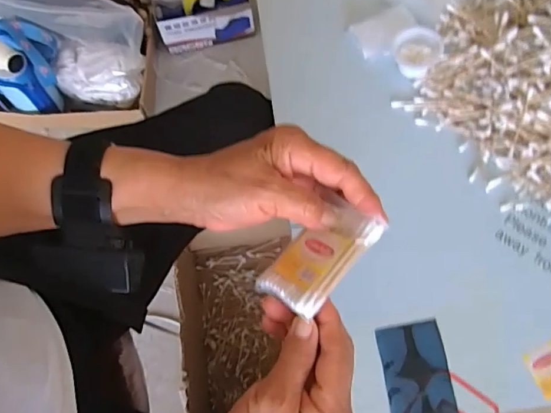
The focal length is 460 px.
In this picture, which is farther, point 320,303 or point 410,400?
point 410,400

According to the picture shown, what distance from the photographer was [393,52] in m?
0.514

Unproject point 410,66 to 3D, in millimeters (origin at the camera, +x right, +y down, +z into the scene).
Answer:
(147, -151, 511)

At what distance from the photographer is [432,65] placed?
507 mm

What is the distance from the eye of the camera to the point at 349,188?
29.2cm

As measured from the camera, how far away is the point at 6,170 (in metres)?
0.293

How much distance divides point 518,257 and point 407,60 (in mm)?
239

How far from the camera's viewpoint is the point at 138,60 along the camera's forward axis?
0.952 m

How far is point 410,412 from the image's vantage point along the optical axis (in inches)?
15.63

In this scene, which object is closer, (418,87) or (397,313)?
(397,313)

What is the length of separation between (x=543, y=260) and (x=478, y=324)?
94mm

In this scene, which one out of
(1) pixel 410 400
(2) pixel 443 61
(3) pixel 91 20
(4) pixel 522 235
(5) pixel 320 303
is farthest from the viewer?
(3) pixel 91 20

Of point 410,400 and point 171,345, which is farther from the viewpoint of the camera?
point 171,345

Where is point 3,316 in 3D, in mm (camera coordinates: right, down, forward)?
(-182, 75, 316)

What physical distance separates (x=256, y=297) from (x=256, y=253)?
0.287ft

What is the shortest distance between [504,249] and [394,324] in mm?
134

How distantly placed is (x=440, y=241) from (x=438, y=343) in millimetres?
103

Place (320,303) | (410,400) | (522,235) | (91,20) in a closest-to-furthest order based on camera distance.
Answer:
(320,303), (410,400), (522,235), (91,20)

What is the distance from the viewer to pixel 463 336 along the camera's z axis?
1.360ft

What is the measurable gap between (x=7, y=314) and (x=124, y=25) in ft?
2.176

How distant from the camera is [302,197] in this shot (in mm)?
289

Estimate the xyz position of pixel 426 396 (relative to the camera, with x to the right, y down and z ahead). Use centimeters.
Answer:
(13.7, 17.2, 40.1)

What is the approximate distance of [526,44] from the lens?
18.94 inches
